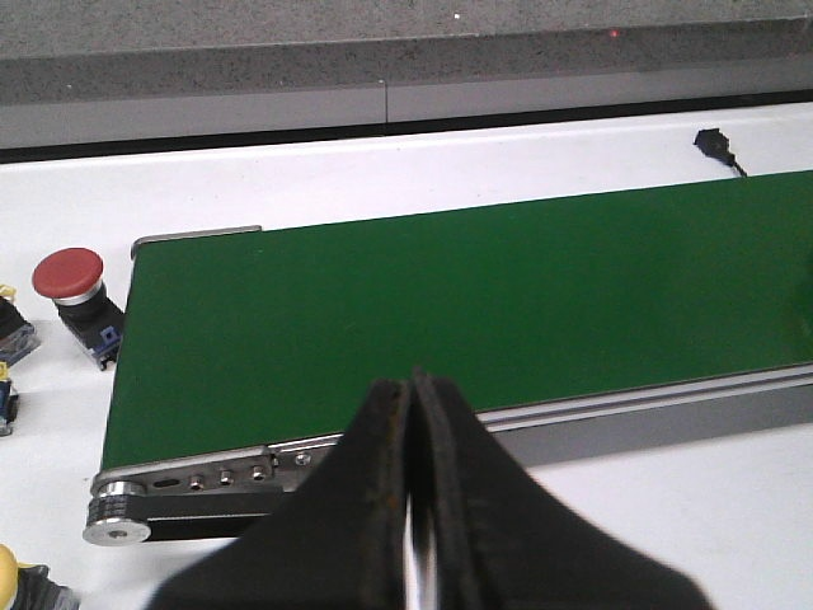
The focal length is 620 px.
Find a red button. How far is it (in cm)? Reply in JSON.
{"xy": [66, 273], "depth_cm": 36.2}
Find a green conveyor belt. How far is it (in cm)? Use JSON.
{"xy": [261, 333], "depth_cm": 34.3}
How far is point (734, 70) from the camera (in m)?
0.59
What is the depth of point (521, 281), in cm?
37.0
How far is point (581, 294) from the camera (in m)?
0.36
